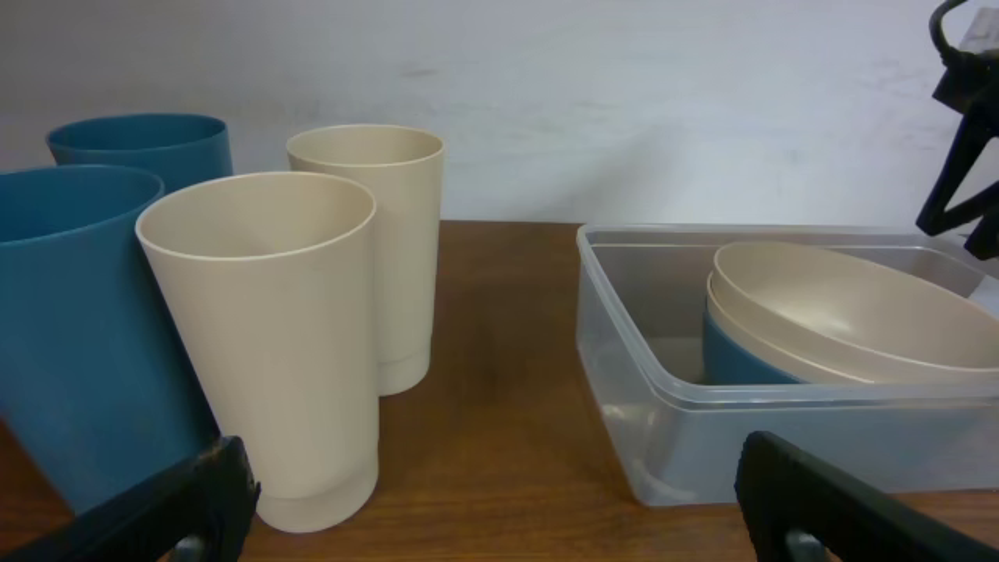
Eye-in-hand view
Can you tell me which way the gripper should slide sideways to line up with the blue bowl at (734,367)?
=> right
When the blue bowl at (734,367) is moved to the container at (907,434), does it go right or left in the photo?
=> right
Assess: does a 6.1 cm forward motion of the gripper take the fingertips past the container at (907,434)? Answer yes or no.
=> no
